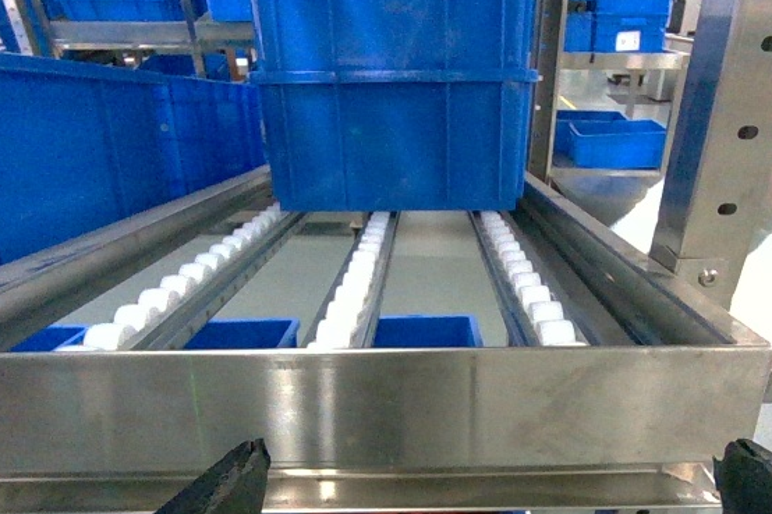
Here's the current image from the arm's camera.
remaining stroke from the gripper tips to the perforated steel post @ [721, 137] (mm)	279
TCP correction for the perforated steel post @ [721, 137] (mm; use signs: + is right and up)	(158, 2)
